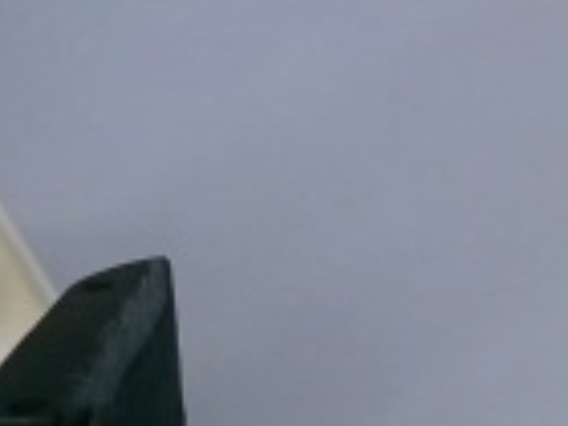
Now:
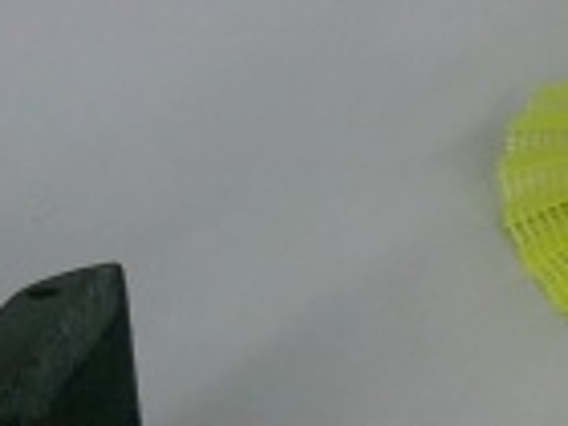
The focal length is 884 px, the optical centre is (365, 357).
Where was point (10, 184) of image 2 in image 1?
[309, 215]
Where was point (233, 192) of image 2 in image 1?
[463, 228]
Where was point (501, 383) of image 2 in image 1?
out of view
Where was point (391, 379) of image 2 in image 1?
out of view
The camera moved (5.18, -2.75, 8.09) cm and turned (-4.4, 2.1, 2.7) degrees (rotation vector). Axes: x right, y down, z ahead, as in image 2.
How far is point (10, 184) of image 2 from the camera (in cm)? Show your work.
In image 1: (309, 215)
Lens distortion: small
With the camera's turn undone = (309, 215) rotated by (4.4, -2.1, -2.7) degrees = (267, 147)
Shift in x = 267 − 10 = 257 px
Pixels from centre = 267 − 365 = -98 px
Depth = (focal length × move right − pixels from centre × move ahead) ÷ shift = (884 × 5.18 − (-98) × 8.09) ÷ 257 = (4579.12 − (-792.82)) ÷ 257 = 5371.94 ÷ 257 = 20.9 cm
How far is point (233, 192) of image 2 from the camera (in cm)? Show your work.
In image 1: (463, 228)
Lens distortion: small
With the camera's turn undone = (463, 228) rotated by (4.4, -2.1, -2.7) degrees = (424, 155)
Shift in x = 424 − 233 = 191 px
Pixels from centre = 424 − 365 = 59 px
Depth = (focal length × move right − pixels from centre × move ahead) ÷ shift = (884 × 5.18 − 59 × 8.09) ÷ 191 = (4579.12 − 477.31) ÷ 191 = 4101.81 ÷ 191 = 21.5 cm
